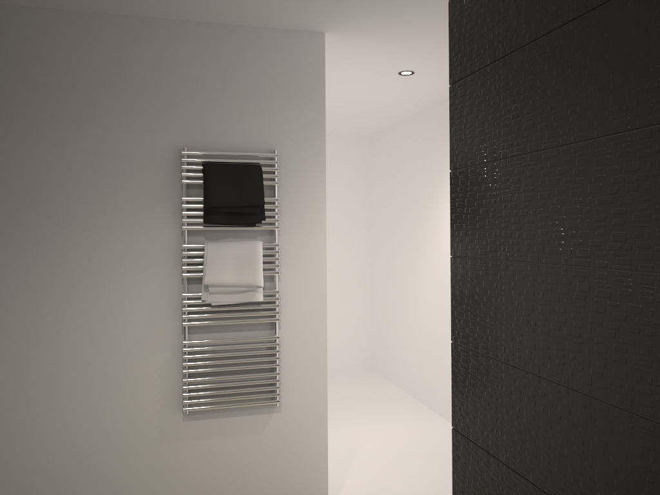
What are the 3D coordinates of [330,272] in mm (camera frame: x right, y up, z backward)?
(3, -464, -6087)

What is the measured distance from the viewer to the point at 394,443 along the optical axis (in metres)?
4.02

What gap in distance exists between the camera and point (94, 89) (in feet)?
8.80

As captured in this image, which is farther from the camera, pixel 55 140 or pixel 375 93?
pixel 375 93

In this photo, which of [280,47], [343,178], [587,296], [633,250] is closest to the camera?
[633,250]

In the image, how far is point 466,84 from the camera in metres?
1.76

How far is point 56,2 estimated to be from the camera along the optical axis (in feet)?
8.42

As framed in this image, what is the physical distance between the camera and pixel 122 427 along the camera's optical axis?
106 inches

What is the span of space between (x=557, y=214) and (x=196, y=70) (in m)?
2.02

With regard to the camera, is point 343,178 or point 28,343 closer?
point 28,343

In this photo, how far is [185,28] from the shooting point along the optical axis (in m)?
2.79

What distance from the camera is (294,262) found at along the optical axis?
293cm

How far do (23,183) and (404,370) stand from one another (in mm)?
3756

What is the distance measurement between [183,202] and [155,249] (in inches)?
10.3

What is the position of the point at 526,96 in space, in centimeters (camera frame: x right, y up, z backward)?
(50, 34, -147)

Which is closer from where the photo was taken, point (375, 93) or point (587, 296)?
point (587, 296)

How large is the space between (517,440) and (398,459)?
2.42 meters

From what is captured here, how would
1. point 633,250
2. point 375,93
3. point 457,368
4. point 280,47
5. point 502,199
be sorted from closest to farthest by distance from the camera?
point 633,250 → point 502,199 → point 457,368 → point 280,47 → point 375,93

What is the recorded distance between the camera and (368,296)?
620cm

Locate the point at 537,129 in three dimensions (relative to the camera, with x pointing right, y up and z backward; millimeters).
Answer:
(517, 246, -1424)

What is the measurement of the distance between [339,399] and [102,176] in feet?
10.5

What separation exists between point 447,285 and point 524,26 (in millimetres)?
3179

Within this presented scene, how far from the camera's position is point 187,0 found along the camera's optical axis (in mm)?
2557
